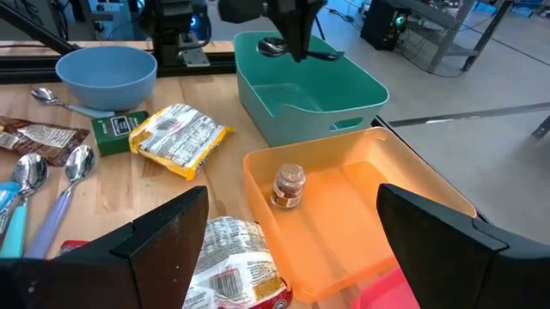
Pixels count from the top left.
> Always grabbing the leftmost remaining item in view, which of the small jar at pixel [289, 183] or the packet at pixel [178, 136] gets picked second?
the small jar
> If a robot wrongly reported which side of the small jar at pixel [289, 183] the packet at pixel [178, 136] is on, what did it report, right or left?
right
